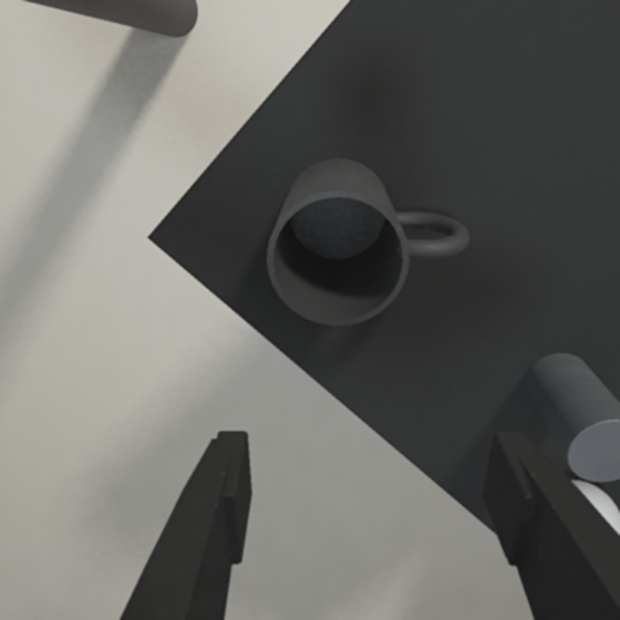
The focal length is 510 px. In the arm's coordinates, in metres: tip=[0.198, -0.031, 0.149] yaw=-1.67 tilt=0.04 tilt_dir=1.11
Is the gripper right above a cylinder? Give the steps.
Cylinder: pixel (577, 414)
Where the gripper would land: (347, 209)
Offset right in the image ≈ 0.139 m
Offset up in the image ≈ -0.109 m
Image right, in the arm's axes = (cos(yaw), sin(yaw)) = (cos(-1.67), sin(-1.67)) = (-0.099, -0.995)
Image up, in the arm's axes = (-sin(yaw), cos(yaw)) = (0.995, -0.099)
Move = offset right · image right + offset up · image up = 0.139 · (-0.099, -0.995) + (-0.109) · (0.995, -0.099) = (-0.122, -0.128) m
Goal = tip + move = (0.198, -0.031) + (-0.122, -0.128) = (0.076, -0.159) m
Length of the move = √((-0.122)² + (-0.128)²) = 0.177 m
Lined up (within 0.02 m)? 0.177 ≥ 0.02, so no
